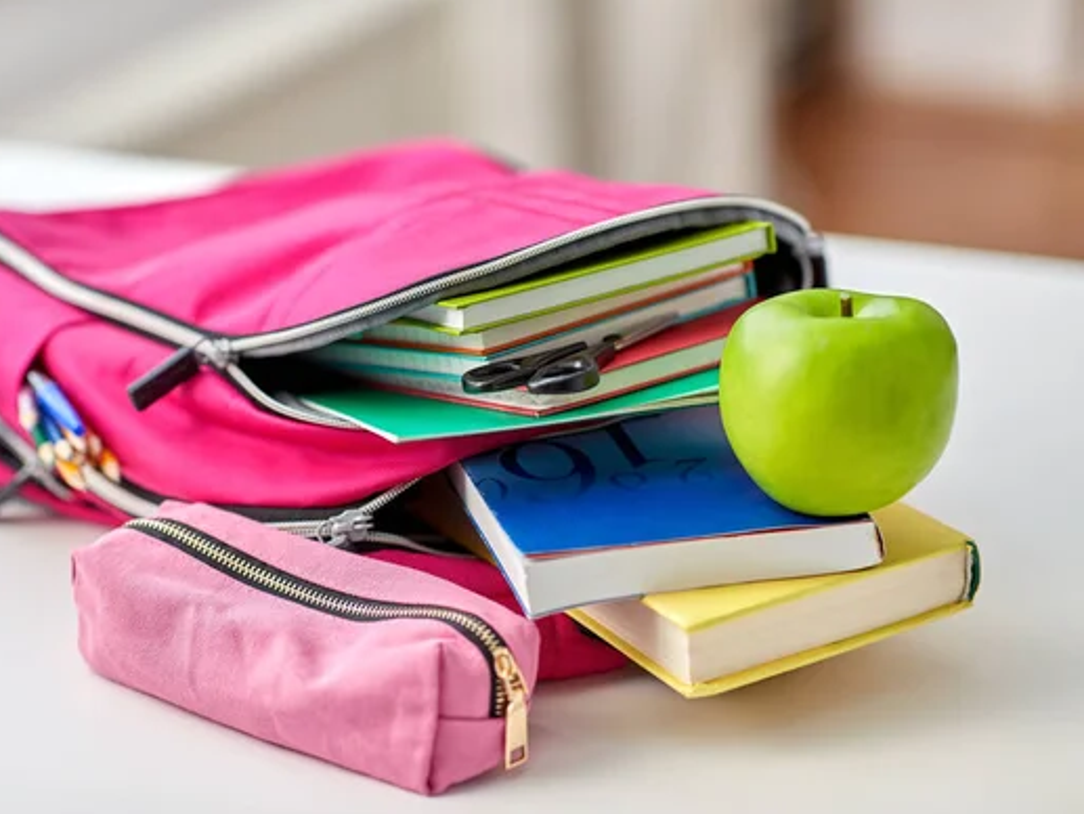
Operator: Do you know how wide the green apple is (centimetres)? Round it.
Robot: 8
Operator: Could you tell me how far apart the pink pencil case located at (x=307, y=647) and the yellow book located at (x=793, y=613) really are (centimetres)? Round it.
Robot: 18
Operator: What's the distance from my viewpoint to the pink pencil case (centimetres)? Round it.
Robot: 96
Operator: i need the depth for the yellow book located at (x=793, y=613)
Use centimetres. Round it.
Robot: 96
